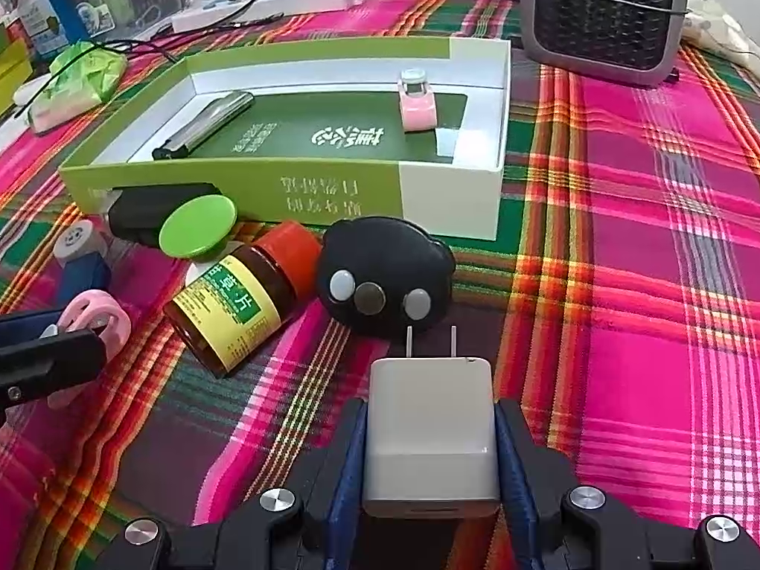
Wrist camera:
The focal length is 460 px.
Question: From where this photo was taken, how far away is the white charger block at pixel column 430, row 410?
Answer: roughly 11 cm

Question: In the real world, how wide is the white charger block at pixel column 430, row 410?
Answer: roughly 3 cm

